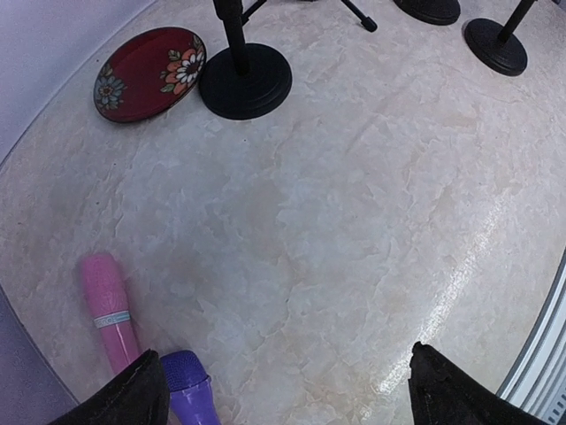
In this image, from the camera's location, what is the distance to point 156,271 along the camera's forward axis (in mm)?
297

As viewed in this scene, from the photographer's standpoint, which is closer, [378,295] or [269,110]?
[378,295]

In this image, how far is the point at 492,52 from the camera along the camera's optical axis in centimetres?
34.0

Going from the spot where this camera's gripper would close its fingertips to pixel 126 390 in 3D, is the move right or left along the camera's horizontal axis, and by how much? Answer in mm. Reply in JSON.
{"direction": "left", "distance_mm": 44}

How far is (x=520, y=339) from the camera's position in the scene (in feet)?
0.849

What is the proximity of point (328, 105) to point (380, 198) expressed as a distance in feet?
0.394

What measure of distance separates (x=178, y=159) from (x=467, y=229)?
32.2 centimetres

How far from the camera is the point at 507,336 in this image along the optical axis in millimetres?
261

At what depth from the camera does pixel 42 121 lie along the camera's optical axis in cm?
35.8

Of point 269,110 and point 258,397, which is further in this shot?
point 269,110

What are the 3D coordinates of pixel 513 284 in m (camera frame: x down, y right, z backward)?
(0.079, 0.254, -0.275)

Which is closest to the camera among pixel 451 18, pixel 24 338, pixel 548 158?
pixel 24 338

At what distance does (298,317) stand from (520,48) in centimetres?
51.0

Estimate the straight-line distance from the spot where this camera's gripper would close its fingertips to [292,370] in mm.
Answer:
199

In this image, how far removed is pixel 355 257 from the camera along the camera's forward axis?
0.293 meters

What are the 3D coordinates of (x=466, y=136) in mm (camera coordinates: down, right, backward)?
(-91, 217, -321)

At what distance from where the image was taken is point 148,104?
339 millimetres

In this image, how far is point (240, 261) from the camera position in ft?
0.974

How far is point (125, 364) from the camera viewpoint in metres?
0.243

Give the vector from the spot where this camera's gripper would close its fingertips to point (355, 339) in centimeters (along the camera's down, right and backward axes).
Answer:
(6.8, 6.6, -17.9)

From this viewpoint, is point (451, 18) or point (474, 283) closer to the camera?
point (474, 283)

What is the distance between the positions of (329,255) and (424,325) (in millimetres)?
119

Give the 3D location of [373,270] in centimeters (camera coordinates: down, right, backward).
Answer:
(5.5, 8.6, -28.9)

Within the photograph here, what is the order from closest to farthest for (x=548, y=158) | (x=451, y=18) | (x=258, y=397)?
(x=258, y=397) < (x=548, y=158) < (x=451, y=18)

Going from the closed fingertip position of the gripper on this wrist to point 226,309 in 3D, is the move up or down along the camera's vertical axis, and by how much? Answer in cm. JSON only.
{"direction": "down", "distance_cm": 4.1}

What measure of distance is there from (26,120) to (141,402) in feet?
1.686

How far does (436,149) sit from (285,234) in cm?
19.4
